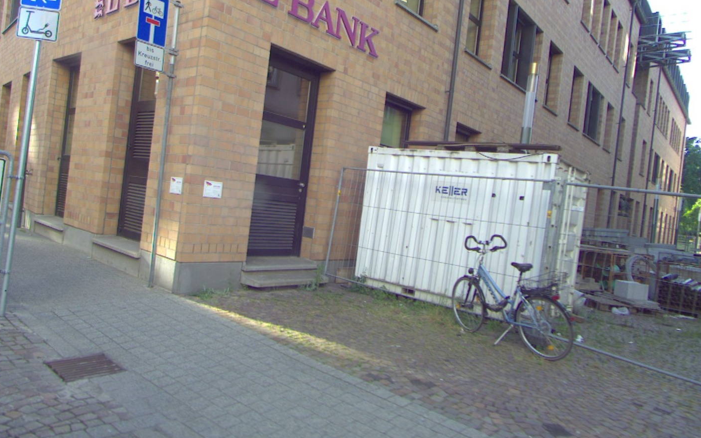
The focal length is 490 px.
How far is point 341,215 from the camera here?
868cm

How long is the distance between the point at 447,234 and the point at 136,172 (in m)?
5.17

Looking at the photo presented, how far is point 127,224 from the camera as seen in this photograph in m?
8.12

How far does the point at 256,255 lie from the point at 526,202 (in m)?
4.06

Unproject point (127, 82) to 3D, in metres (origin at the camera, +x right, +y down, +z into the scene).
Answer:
(-3.81, -2.24, 8.05)

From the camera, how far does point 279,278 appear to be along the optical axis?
7479 mm

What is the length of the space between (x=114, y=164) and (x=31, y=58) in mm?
5732

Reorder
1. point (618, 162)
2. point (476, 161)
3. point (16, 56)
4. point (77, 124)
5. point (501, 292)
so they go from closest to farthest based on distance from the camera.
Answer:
1. point (501, 292)
2. point (476, 161)
3. point (77, 124)
4. point (16, 56)
5. point (618, 162)

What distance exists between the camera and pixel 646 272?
12643mm

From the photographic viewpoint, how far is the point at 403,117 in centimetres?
1091

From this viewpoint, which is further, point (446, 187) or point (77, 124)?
point (77, 124)

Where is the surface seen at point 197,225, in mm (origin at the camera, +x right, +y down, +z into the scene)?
(-2047, 88, 6425)

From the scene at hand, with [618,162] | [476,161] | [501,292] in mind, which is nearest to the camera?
[501,292]

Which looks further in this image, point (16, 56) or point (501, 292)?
point (16, 56)

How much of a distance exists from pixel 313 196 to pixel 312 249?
0.88 metres

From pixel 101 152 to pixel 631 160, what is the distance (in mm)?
30595

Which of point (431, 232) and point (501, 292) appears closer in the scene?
point (501, 292)

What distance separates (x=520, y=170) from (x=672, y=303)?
5957 mm

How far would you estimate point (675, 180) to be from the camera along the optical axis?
47.6 metres

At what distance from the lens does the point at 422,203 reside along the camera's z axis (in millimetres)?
7892

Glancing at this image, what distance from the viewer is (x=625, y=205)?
29.3 meters

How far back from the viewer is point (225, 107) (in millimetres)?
6529

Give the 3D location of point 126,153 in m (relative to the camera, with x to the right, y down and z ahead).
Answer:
(-3.87, -1.09, 8.17)
